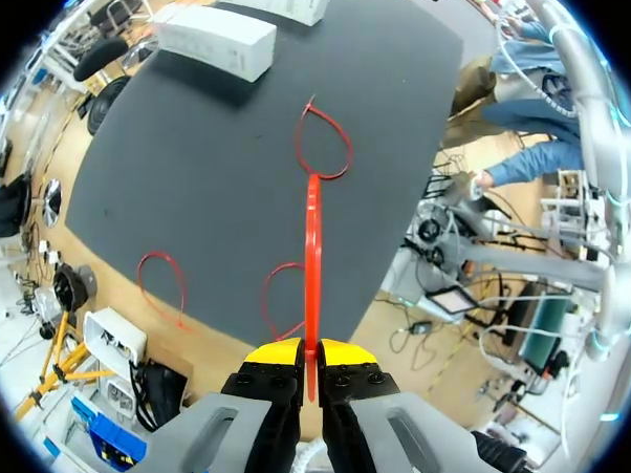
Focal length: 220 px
Check whether the distance from the camera to the dark table seen at (x=237, y=174) is below 0.7 meters. (yes/no) yes
I need to know which is nearer the camera, the point at (x=442, y=326) or the point at (x=166, y=95). point at (x=166, y=95)
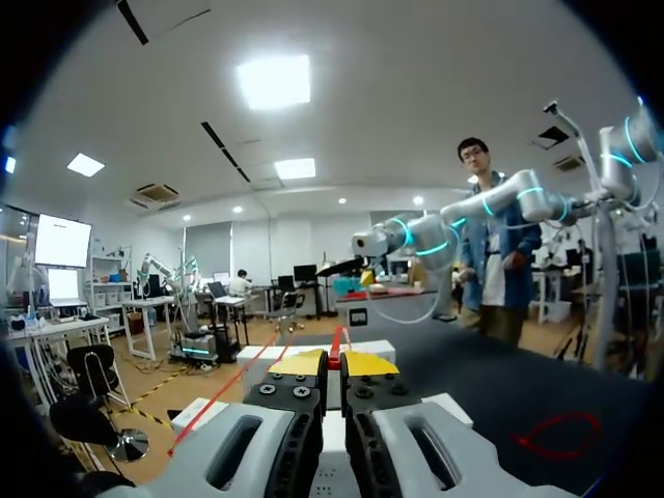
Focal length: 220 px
Check whether the distance from the camera to the point at (x=512, y=334) is below 0.5 meters. (yes/no) no
I need to know which is nearer the camera, the point at (x=335, y=169) or the point at (x=506, y=344). point at (x=506, y=344)
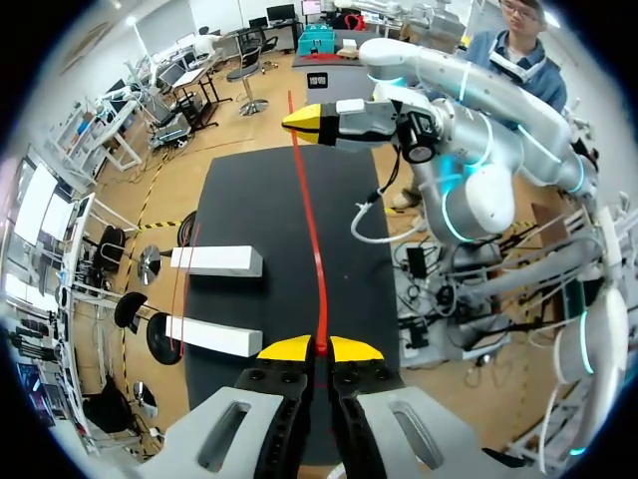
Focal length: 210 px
Check whether the distance from the camera to the point at (x=244, y=169) is below 2 meters. (yes/no) yes
I need to know which is nearer the camera, the point at (x=424, y=380) or the point at (x=333, y=269). point at (x=333, y=269)
